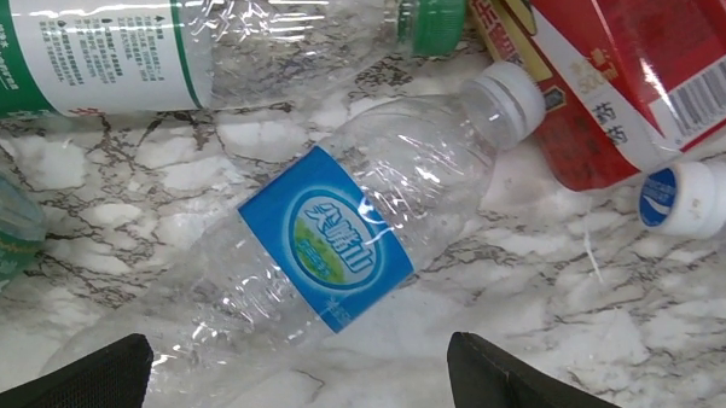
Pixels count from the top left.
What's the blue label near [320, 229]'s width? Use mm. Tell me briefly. The blue label near [320, 229] is approximately 38mm in width.
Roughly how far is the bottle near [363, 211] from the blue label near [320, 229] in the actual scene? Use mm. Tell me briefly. Going straight from the bottle near [363, 211] to the blue label near [320, 229] covers 16mm.
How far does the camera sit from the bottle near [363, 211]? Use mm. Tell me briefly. The z-distance from the camera to the bottle near [363, 211] is 180mm.
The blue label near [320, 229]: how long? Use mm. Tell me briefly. The estimate for the length of the blue label near [320, 229] is 58mm.
